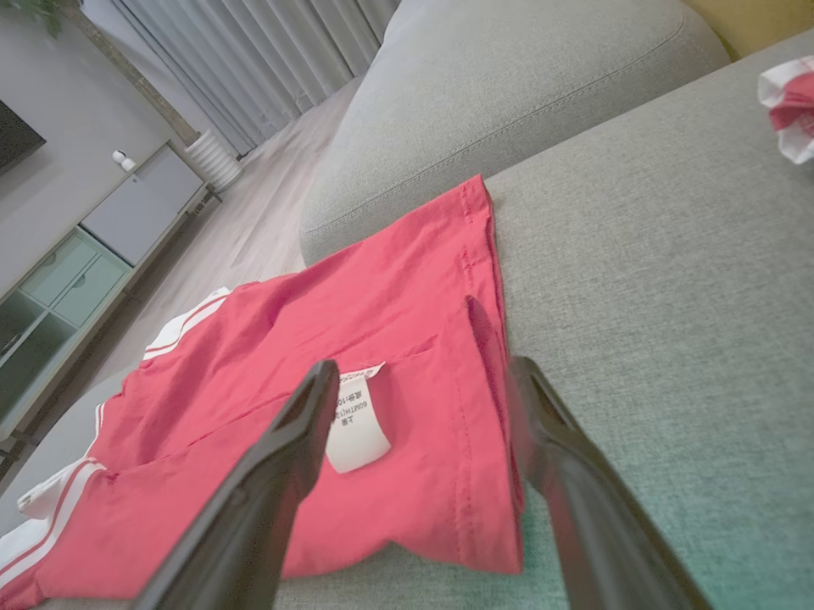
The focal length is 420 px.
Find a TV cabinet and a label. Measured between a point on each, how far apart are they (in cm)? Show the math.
TV cabinet: pixel (44, 304), depth ≈ 180.9 cm
Label: pixel (356, 419), depth ≈ 16.2 cm
Gap in the image plane ≈ 164.4 cm
Depth gap = 180.9 - 16.2 = 164.7 cm
Distance = √(gap in the image plane² + depth gap²) = √(164.4² + 164.7²) = 232.7 cm
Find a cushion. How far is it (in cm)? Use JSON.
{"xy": [778, 23], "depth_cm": 33.8}
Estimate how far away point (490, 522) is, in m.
0.122
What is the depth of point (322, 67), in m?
3.297
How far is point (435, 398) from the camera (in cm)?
16.6
